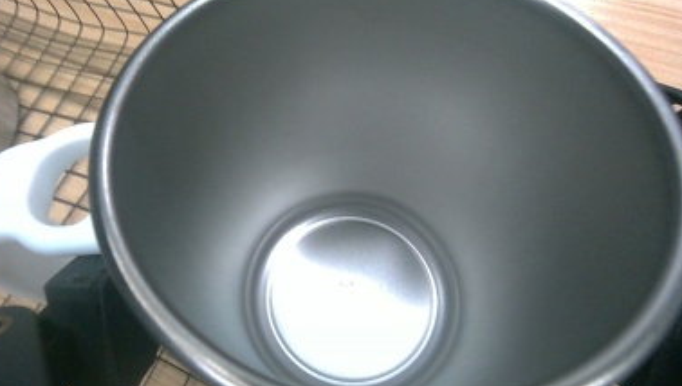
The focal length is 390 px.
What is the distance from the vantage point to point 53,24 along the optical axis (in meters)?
0.20

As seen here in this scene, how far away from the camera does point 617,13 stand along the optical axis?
0.21 meters

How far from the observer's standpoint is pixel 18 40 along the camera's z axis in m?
0.20

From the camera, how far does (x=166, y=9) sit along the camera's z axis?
0.667 ft

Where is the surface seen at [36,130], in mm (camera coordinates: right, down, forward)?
(-143, -29, 177)

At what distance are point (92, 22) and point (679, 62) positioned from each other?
0.30 meters

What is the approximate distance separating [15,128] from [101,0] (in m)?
0.08

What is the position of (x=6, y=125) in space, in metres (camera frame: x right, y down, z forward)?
(-0.151, -0.031, 0.170)

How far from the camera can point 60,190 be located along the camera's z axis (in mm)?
164

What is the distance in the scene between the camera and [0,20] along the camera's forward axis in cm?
20.0

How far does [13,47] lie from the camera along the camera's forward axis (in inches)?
7.64

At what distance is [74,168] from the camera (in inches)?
6.62
